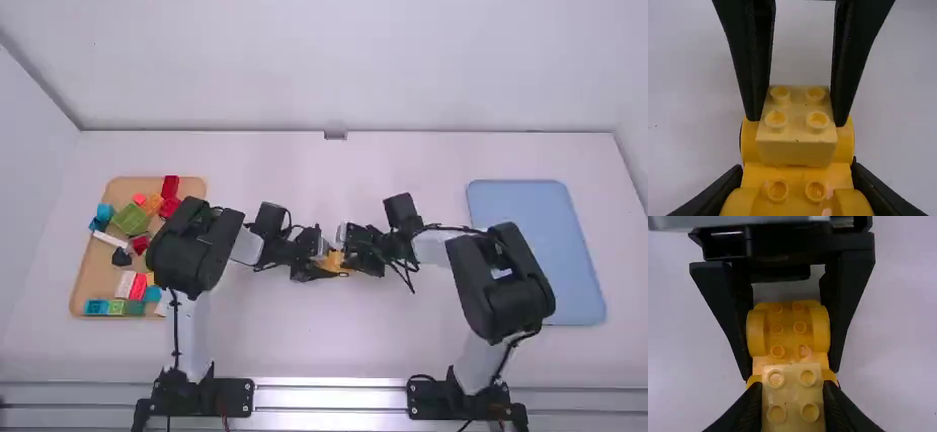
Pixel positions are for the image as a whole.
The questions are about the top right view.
Operator: how far do my fingers have to go to hit the pale yellow block located at x=797, y=147, each way
Tell me briefly.
Robot: Move 0.0 centimetres left, 2.9 centimetres up and 1.4 centimetres back.
